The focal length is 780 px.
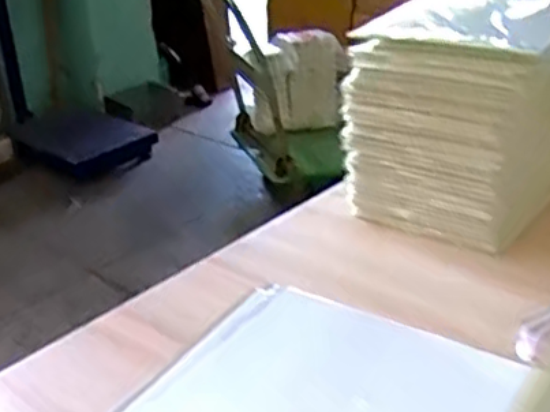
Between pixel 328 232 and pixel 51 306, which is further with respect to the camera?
pixel 51 306

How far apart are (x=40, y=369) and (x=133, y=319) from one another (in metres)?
0.123

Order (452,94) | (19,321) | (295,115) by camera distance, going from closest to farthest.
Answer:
(452,94) → (19,321) → (295,115)

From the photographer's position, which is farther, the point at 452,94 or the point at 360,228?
the point at 360,228

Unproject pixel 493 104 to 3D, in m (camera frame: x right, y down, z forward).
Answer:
(0.247, -0.114, 0.912)

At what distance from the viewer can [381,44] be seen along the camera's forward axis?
94.3 cm

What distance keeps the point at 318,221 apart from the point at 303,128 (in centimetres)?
169.2

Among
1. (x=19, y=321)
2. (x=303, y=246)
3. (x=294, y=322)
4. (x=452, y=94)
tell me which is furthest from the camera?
(x=19, y=321)

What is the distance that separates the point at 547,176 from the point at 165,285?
524 mm

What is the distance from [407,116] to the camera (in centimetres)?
97.7

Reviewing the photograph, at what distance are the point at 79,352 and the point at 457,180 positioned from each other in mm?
499

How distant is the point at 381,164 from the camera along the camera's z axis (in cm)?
103.7

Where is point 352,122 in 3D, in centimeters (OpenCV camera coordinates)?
(10.0, -10.8, 103.4)

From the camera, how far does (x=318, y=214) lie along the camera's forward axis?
3.510ft

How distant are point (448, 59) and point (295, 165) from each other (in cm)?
180.9

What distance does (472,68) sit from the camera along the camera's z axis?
0.905m

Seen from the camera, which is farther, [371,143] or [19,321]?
[19,321]

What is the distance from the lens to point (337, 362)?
534 millimetres

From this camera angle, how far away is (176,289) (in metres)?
0.954

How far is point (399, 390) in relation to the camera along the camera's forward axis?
536mm

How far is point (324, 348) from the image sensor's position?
21.06 inches

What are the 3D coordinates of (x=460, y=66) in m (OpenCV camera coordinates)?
(0.208, -0.156, 0.907)

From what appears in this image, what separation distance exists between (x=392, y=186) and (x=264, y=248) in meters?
0.187
